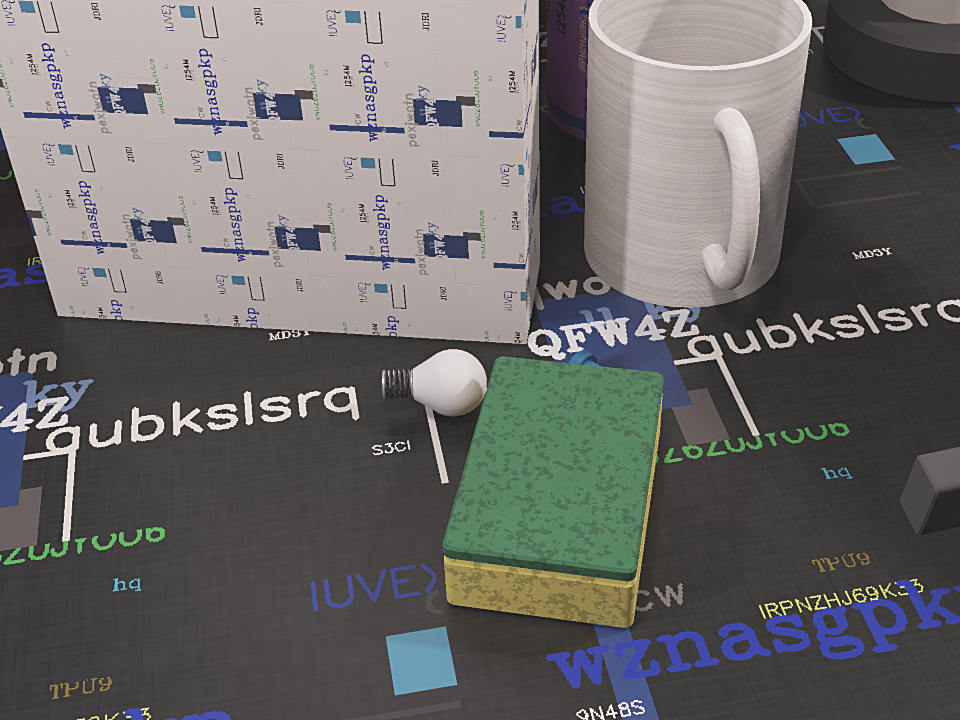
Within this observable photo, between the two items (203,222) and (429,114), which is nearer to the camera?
(429,114)

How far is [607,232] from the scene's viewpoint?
0.57 metres

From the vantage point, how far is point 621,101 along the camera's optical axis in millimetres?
528

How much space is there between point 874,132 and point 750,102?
0.19 metres

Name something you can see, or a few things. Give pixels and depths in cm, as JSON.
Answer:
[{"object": "sponge", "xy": [556, 492], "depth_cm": 45.6}]

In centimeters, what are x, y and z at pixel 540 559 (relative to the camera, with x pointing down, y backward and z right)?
(6.4, -43.4, 1.9)

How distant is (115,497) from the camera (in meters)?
0.50

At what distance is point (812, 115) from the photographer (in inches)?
27.22

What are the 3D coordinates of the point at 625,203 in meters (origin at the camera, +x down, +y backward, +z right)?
(-0.064, -0.556, 0.060)

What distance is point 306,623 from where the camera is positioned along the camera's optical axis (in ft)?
1.50

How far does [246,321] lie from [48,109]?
0.12 meters

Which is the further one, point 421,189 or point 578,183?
point 578,183

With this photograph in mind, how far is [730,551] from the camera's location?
1.554 ft

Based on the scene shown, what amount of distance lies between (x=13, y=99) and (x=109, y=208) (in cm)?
5.6

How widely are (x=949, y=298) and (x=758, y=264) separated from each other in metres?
0.08

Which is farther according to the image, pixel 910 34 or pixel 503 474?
pixel 910 34

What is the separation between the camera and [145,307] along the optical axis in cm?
57.6

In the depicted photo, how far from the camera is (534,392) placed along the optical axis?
494 mm
